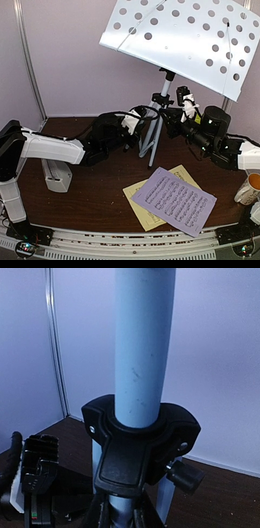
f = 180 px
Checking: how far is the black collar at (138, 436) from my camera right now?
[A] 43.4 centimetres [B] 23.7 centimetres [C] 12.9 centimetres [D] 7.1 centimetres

D

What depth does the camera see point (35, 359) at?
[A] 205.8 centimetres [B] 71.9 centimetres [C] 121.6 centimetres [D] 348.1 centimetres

B

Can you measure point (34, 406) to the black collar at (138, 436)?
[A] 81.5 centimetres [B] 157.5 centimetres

A

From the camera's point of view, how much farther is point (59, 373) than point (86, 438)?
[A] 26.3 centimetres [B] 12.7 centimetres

B

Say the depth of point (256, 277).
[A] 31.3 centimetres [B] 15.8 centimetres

A

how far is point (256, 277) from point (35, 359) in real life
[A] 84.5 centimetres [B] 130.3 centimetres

A

